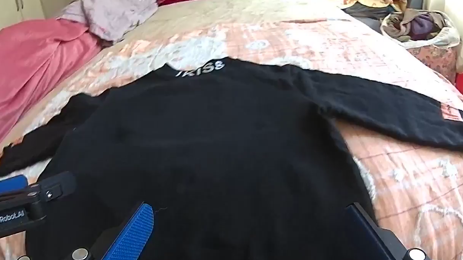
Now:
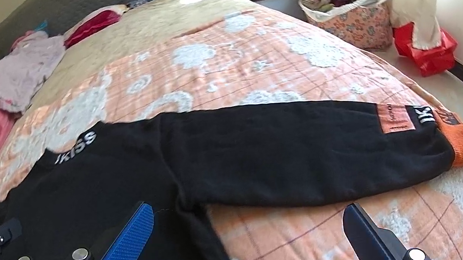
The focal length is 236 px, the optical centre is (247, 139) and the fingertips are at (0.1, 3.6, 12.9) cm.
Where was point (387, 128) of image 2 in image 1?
[445, 116]
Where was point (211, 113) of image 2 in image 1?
[330, 75]
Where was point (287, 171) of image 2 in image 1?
[386, 117]
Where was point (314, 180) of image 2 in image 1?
[401, 126]
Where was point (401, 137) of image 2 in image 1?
[454, 123]
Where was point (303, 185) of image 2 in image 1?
[396, 126]
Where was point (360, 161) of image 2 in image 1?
[428, 126]
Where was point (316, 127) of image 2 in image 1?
[402, 100]
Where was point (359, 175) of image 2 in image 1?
[427, 133]
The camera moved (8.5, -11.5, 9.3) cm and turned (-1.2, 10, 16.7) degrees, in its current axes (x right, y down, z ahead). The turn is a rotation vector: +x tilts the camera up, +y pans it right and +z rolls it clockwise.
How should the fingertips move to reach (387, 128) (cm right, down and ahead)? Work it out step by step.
In image 1: (445, 116)
Lens distortion: too large to triangulate
Depth by eye ≈ 23.7 cm
Right of the camera ≈ 16.1 cm
Down from the camera ≈ -1.3 cm
From the fingertips = (right, down, depth) − fingertips = (16.1, -1.3, 23.7) − (0.1, 3.6, 12.9) = (16.0, -4.9, 10.8) cm
If I closed now, would that point be between the fingertips? no
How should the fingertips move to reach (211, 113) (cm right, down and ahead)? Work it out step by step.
In image 1: (330, 75)
Lens distortion: too large to triangulate
Depth by eye ≈ 30.3 cm
Right of the camera = (x − centre x) × depth ÷ focal length = (211 − 247) × 30.3 ÷ 236 = -4.6 cm
Down from the camera = (y − centre y) × depth ÷ focal length = (113 − 139) × 30.3 ÷ 236 = -3.3 cm
From the fingertips = (right, down, depth) − fingertips = (-4.6, -3.3, 30.3) − (0.1, 3.6, 12.9) = (-4.7, -6.9, 17.4) cm
If I closed now, would that point be between the fingertips? no
